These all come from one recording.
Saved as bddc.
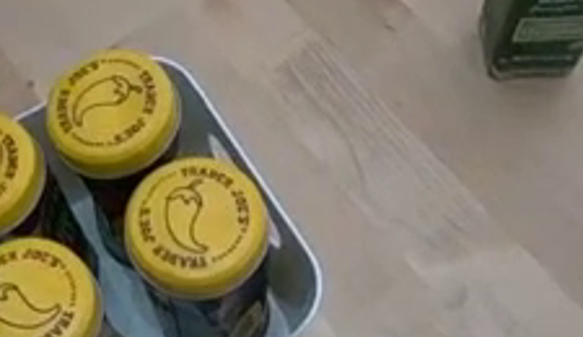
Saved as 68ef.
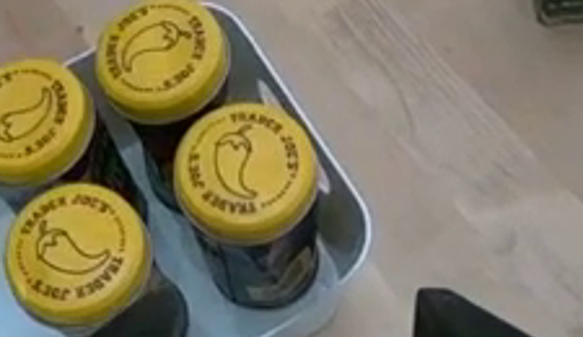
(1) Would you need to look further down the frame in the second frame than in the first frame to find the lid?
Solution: no
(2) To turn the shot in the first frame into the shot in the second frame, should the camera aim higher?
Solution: no
